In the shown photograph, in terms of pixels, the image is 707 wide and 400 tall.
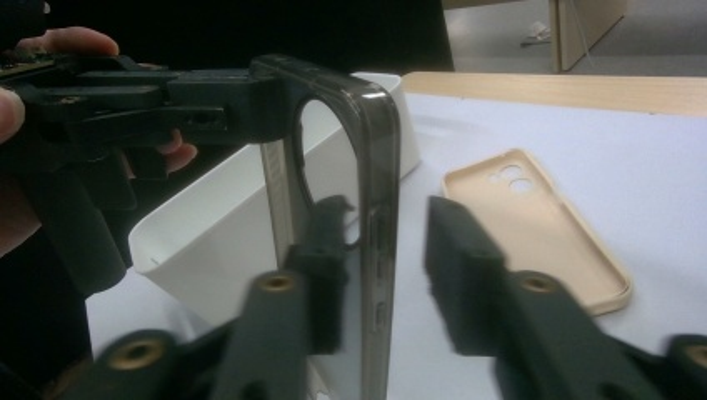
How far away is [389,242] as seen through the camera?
8.9 centimetres

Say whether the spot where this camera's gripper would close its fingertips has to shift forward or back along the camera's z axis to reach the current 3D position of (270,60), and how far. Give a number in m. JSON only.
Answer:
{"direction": "forward", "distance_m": 0.023}

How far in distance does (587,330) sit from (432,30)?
147.3 cm

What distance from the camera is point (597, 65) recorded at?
1606 millimetres

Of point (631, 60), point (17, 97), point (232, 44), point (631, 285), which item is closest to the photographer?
point (17, 97)

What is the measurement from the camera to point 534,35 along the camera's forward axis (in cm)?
201.4

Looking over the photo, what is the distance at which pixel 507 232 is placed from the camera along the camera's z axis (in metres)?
0.279

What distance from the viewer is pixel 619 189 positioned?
26.9 centimetres

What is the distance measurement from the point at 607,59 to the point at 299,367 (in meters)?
2.045

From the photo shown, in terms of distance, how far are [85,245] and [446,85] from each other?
49.9 centimetres

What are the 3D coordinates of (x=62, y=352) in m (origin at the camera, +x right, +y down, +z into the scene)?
(-0.873, 0.459, 1.081)

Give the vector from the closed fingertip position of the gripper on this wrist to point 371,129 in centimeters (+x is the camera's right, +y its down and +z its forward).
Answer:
(-0.4, -2.5, -2.0)

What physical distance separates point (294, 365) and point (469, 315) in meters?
0.040

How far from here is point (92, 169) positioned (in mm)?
147

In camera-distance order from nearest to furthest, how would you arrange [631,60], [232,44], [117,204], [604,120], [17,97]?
[17,97]
[117,204]
[604,120]
[232,44]
[631,60]

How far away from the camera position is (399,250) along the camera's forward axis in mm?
309

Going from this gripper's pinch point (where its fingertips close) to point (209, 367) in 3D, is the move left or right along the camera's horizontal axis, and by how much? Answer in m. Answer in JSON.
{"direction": "left", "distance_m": 0.035}

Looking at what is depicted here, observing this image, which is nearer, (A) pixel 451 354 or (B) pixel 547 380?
(B) pixel 547 380

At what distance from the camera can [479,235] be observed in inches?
3.14

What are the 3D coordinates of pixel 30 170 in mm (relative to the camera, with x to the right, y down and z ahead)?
(-114, -10, 127)

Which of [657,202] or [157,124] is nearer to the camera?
[157,124]

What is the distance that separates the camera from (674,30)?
1.571 meters

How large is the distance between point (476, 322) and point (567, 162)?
11.34 inches

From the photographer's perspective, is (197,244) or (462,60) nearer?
(197,244)

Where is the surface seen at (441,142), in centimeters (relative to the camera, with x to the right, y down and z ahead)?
(9.8, -6.4, 40.3)

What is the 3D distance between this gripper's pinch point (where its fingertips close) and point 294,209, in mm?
52

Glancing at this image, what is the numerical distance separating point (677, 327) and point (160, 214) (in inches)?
15.04
